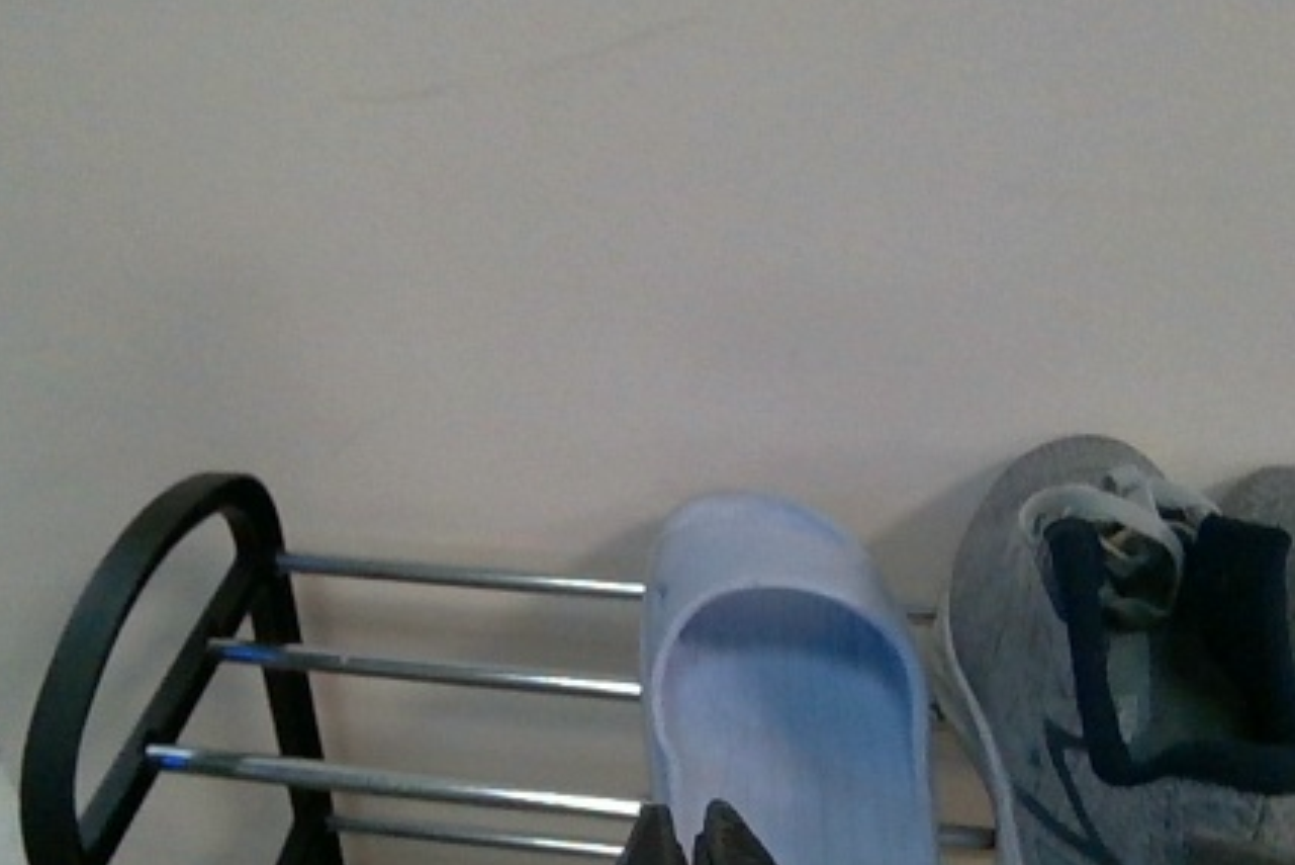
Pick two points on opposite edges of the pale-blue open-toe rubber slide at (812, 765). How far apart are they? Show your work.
Real size ≈ 8.7 cm
Edges: (652, 778), (927, 757)
Size in the image = sqrt((927 - 652)^2 + (778 - 757)^2) = 276 px
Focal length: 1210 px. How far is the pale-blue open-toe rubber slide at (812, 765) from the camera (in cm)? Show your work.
Depth = focal length * real size / size in the image = 1210 * 8.7 / 276 = 38.1 cm
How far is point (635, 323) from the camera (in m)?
0.455
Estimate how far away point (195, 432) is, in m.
0.507
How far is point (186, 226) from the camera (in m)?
0.456
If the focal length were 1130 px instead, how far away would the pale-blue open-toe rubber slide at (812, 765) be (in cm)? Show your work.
Depth = focal length * real size / size in the image = 1130 * 8.7 / 276 = 35.6 cm
